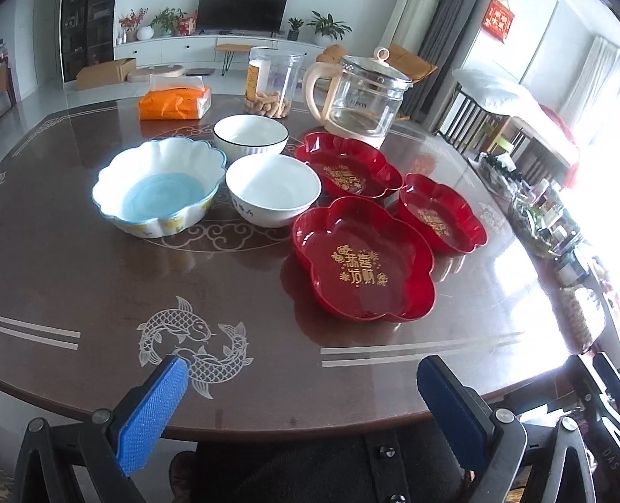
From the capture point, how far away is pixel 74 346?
0.605 ft

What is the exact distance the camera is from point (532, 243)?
610 mm

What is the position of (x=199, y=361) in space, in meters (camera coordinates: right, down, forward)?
(-0.100, 0.098, 0.219)

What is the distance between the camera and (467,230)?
433 mm

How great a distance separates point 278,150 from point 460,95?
7.815 ft

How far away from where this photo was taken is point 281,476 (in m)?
0.184

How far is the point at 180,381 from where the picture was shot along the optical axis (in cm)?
9.2

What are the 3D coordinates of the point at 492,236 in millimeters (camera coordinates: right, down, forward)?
(385, -42, 484)

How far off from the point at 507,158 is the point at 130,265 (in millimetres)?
1142

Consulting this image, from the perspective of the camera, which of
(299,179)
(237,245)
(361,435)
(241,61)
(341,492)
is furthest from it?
(241,61)

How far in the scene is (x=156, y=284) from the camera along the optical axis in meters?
0.254

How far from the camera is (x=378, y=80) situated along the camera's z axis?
0.427 metres

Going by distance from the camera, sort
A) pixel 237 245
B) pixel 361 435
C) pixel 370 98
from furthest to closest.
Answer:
pixel 370 98 → pixel 237 245 → pixel 361 435

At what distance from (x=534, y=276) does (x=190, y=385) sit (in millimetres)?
661

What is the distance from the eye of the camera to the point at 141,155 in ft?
1.041

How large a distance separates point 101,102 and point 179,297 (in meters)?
0.691

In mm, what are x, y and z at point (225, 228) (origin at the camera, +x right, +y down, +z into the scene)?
(-103, -30, 322)

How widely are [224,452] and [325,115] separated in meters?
0.602

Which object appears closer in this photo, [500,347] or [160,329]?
[160,329]

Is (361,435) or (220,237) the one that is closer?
(361,435)

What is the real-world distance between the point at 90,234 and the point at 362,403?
0.379 m

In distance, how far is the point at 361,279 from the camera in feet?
1.032

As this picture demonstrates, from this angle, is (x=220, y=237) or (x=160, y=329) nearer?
(x=160, y=329)
